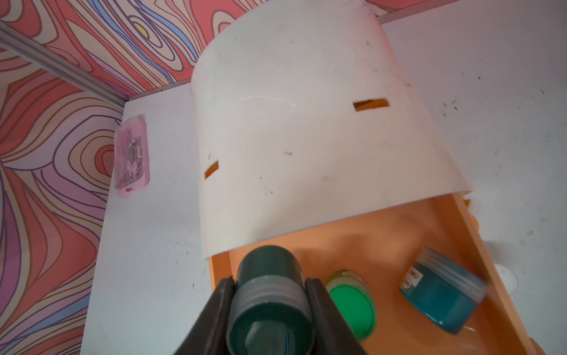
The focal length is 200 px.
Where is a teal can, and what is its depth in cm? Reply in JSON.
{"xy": [441, 289], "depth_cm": 11.8}
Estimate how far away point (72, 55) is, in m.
0.513
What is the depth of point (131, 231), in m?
0.509
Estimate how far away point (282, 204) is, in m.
0.116
